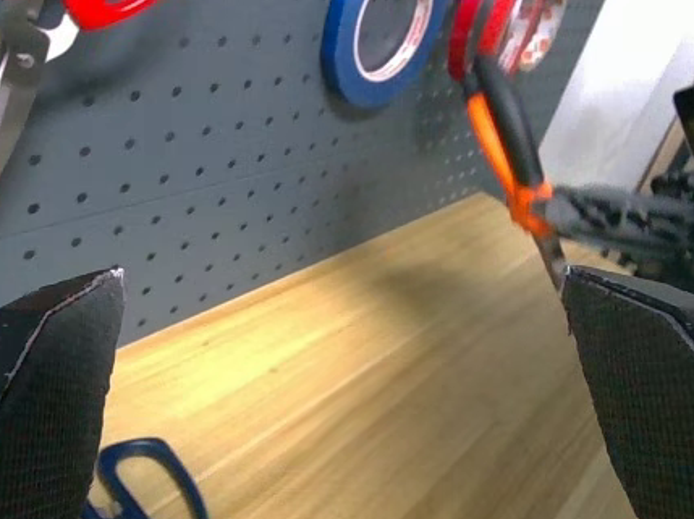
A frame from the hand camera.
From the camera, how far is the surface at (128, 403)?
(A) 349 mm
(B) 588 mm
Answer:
(A) 349 mm
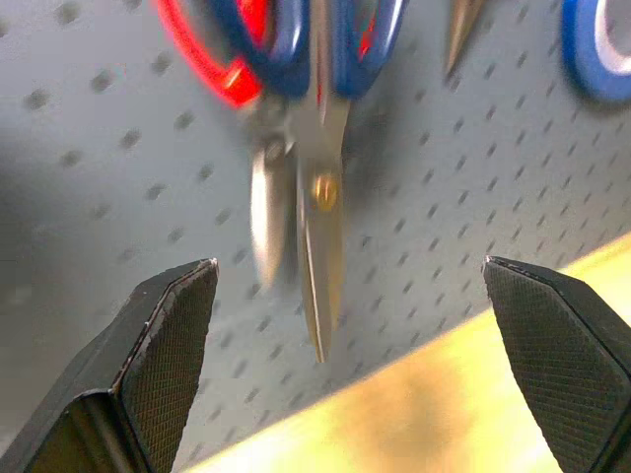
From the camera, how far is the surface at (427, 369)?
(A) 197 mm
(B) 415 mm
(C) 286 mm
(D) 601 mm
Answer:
(C) 286 mm
